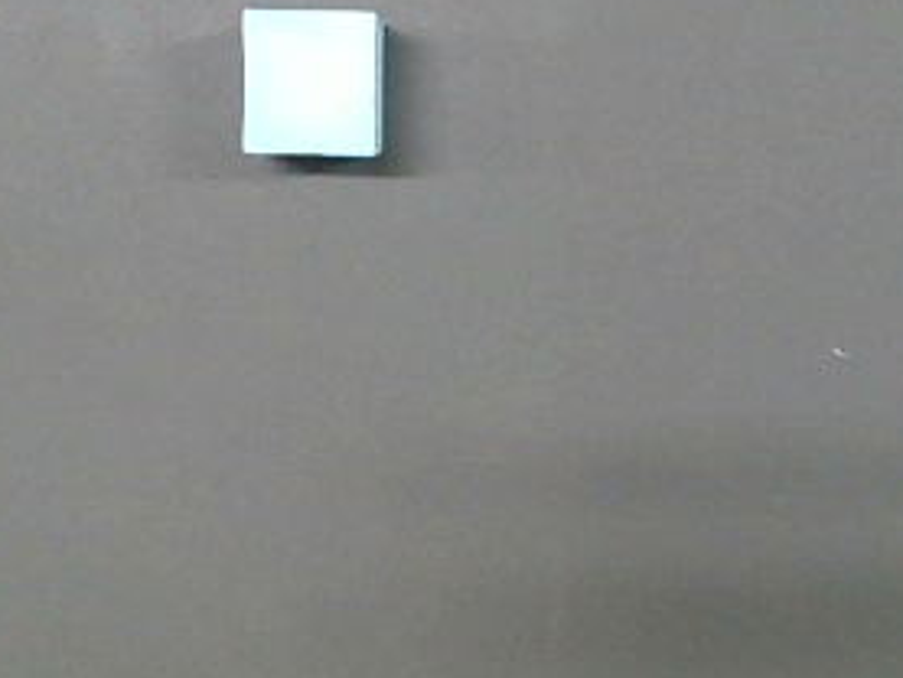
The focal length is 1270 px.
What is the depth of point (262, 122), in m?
0.55
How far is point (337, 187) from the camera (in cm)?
61.3
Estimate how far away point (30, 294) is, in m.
0.62
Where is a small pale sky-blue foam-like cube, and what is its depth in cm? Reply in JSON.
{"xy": [314, 60], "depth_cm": 54.3}
